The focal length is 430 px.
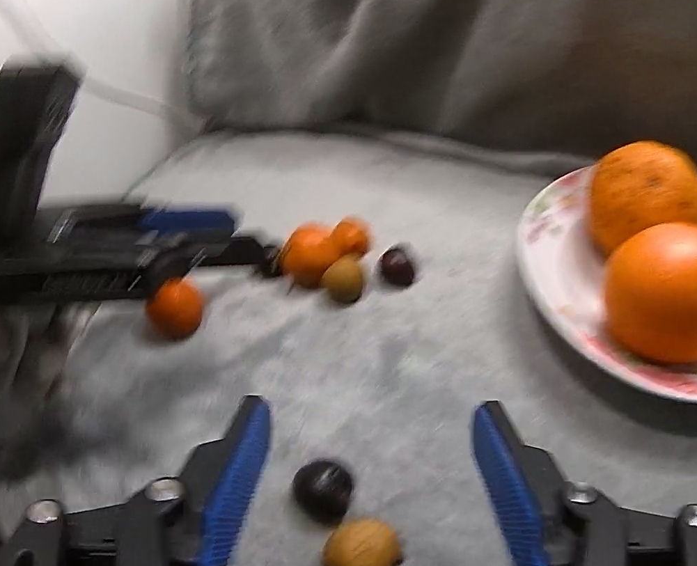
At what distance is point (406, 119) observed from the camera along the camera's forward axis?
36.3 centimetres

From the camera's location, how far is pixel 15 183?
0.132 metres

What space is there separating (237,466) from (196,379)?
0.160 m

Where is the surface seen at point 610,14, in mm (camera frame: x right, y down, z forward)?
(153, -163, 184)

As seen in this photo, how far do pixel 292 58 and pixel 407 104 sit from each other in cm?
12.2

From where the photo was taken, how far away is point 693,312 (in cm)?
12.9

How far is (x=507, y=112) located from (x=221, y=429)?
287mm

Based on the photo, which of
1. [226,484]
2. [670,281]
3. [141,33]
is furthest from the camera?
[141,33]

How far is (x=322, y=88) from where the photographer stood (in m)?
0.361

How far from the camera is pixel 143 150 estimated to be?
0.465 metres

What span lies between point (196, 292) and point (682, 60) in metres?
0.342

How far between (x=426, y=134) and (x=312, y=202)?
0.400 feet

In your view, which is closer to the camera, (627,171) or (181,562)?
(181,562)

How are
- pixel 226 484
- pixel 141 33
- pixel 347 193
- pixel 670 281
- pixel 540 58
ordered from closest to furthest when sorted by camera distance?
pixel 226 484 < pixel 670 281 < pixel 540 58 < pixel 347 193 < pixel 141 33

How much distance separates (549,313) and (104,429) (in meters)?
0.252

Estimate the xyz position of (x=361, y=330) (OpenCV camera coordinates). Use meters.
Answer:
(0.007, 0.026, 0.233)

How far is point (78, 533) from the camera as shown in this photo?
62 mm

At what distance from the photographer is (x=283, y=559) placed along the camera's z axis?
15.0cm

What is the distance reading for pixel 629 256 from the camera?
0.511 feet

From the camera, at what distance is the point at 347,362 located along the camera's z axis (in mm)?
220

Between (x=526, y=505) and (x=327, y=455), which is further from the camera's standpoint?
(x=327, y=455)

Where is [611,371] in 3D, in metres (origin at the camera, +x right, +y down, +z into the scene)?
(0.106, 0.035, 0.147)

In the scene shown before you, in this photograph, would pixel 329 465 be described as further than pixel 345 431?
No
